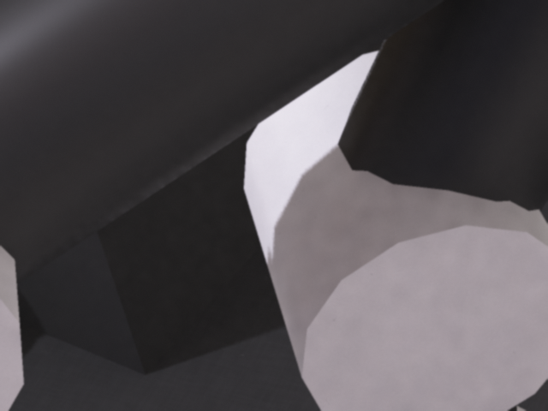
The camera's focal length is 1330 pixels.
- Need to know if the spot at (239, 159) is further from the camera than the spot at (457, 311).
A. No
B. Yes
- B
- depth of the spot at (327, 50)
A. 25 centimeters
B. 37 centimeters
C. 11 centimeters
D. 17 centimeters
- B
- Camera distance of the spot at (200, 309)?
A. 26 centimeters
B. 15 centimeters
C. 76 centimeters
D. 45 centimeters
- C
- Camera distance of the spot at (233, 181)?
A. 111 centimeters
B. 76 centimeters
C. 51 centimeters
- B
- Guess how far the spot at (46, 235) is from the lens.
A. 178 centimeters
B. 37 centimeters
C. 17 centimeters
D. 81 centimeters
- B
